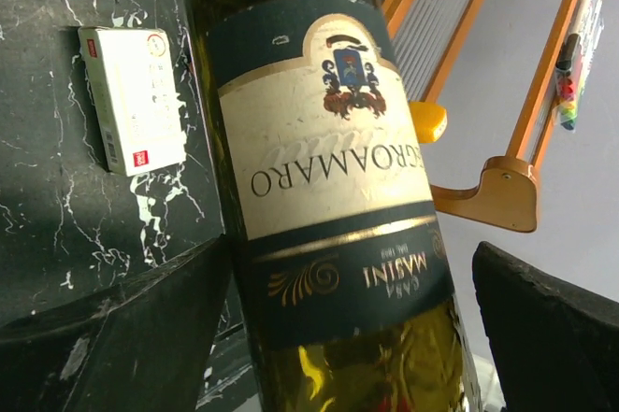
Prompt: Hey, is the bottle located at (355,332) within 0.88 inches of your fingertips right now? Reply YES or NO.
Response: NO

